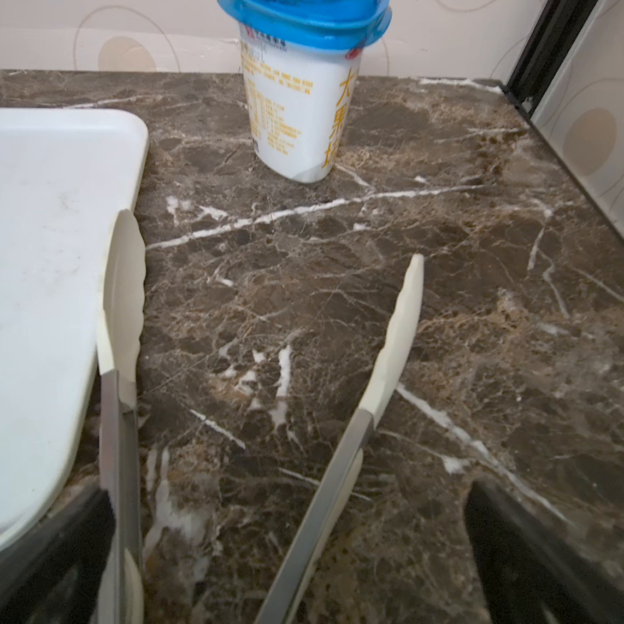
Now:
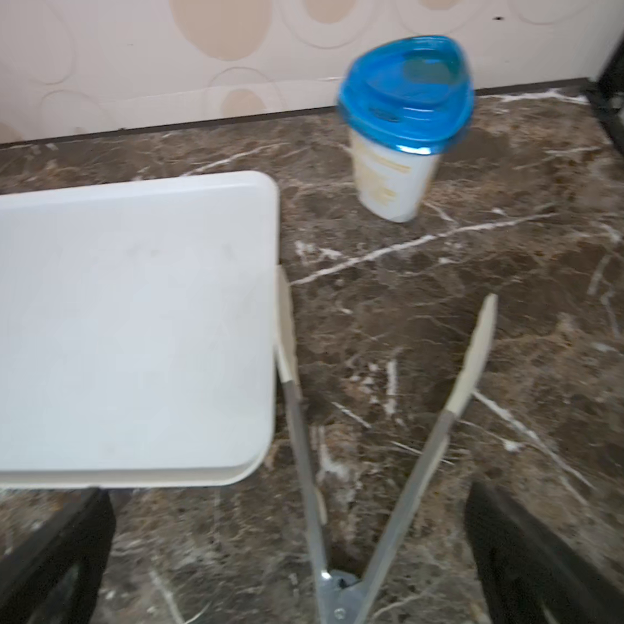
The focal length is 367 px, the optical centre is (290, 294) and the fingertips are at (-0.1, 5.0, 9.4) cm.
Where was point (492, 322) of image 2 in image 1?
[420, 286]
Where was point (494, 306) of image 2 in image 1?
[422, 267]
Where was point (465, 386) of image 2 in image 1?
[386, 370]
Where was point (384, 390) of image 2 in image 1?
[272, 390]
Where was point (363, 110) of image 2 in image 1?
out of view
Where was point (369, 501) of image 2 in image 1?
[232, 578]
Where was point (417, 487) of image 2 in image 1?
[319, 528]
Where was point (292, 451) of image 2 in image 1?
[108, 495]
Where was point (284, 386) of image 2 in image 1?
[103, 382]
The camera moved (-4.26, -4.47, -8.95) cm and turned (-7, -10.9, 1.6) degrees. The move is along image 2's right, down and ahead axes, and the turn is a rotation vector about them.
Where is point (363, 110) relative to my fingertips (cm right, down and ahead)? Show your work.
Match in image 1: out of view, so can't triangulate
Depth by eye ≈ 26.3 cm
Right of the camera ≈ 5.2 cm
Down from the camera ≈ -12.3 cm
Offset = (right, down, depth) − fingertips = (5.2, -12.3, 26.3) − (-0.1, 5.0, 9.4) = (5.3, -17.3, 16.9) cm
Would the fingertips close on that exact spot? no
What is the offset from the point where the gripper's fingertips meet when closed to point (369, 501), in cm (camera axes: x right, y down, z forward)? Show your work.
Match in image 1: (232, 578)
Lens distortion: small
Corrected for the turn = (232, 578) rotated by (7, 10.9, -1.6) degrees = (311, 510)
Disparity in x = 311 − 369 = -58 px
Pixels from centre = 311 − 290 = 21 px
Depth = (focal length × move right − pixels from centre × move ahead) ÷ disparity = (367 × (-4.26) − 21 × (-8.95)) ÷ (-58) = (-1563.42 − (-187.95)) ÷ (-58) = -1375.47 ÷ (-58) = 23.7 cm
Right of the camera ≈ 5.0 cm
Down from the camera ≈ 12.6 cm
Offset = (right, down, depth) − fingertips = (5.0, 12.6, 23.7) − (-0.1, 5.0, 9.4) = (5.1, 7.6, 14.3) cm
Would the fingertips close on that exact spot? no
